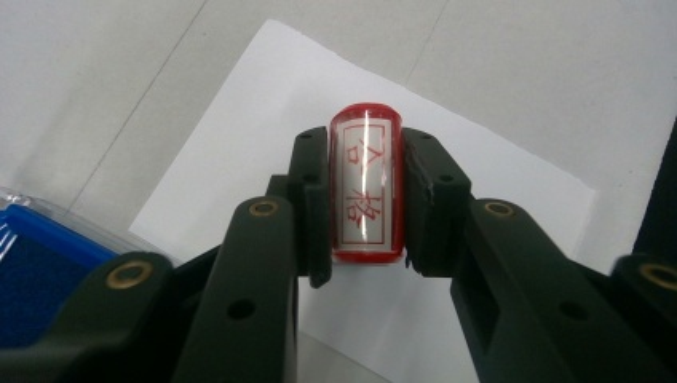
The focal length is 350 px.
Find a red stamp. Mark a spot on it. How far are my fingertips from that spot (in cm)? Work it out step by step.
Where the fingertips would meet: at (353, 176), depth: about 10.8 cm
Red stamp: at (364, 182), depth: about 10.2 cm
Forward = object depth - fingertip depth = 10.2 - 10.8 = -0.6 cm
Right of the fingertips: about 0.3 cm
Down from the fingertips: about 0.2 cm
Total distance = sqrt(forward^2 + right^2 + down^2) = sqrt((-0.6)^2 + 0.3^2 + 0.2^2) = 0.7 cm
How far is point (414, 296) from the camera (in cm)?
12.9
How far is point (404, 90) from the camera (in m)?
0.141
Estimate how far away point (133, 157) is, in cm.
13.4
